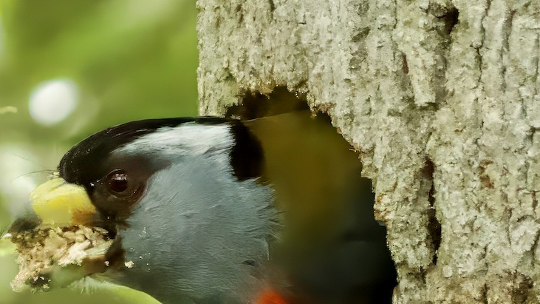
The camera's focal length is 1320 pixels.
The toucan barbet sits 29.2 centimetres from the camera.
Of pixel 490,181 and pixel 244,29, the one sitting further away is pixel 244,29.
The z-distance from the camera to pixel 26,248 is 30.2 centimetres.
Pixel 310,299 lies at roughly 29.4 centimetres from the camera.
